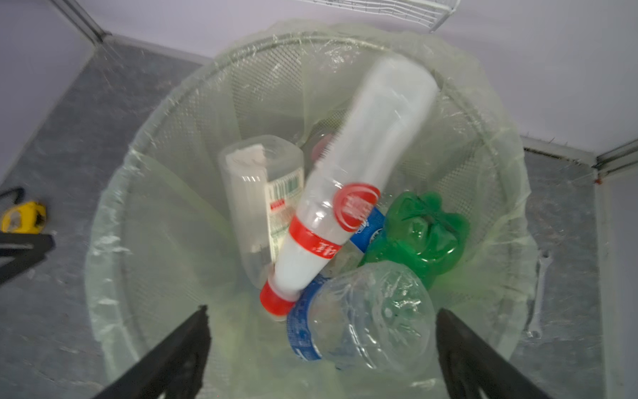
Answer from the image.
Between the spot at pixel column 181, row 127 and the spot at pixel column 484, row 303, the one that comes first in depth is the spot at pixel column 484, row 303.
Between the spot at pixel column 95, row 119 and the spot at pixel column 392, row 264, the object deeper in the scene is the spot at pixel column 95, row 119.
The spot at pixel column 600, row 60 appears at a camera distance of 33.0 centimetres.
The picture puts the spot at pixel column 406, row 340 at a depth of 14.9 centimetres.
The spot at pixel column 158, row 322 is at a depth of 14.9 centimetres.
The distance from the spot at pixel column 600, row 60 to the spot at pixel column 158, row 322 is 59.5 centimetres.
